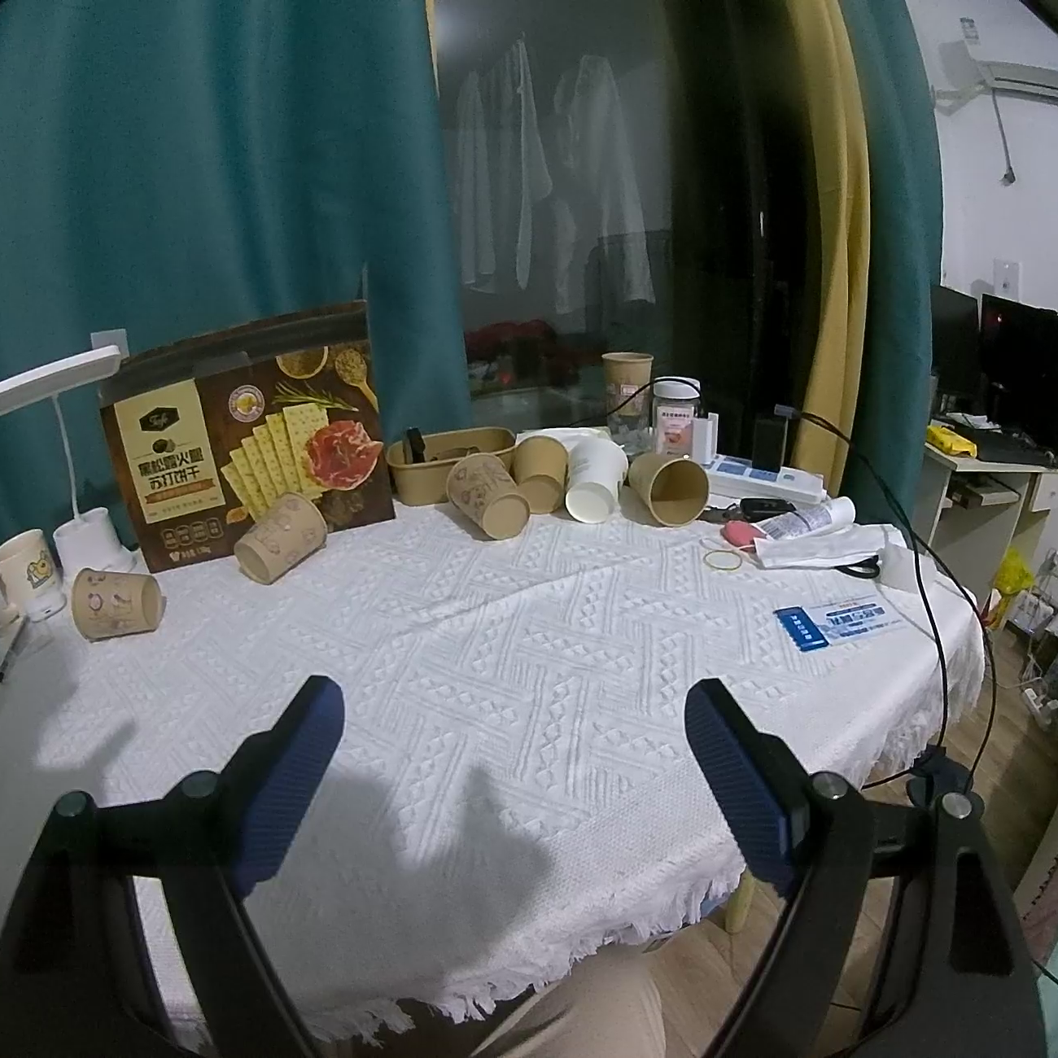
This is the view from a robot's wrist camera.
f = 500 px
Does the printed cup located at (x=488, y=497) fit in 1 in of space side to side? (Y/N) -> N.
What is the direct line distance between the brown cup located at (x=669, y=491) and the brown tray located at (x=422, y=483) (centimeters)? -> 29.4
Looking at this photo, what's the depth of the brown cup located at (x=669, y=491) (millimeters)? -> 538
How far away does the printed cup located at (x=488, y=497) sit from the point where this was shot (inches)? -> 19.8
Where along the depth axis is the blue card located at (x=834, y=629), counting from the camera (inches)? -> 13.7
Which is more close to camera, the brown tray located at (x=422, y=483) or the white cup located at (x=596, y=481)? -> white cup
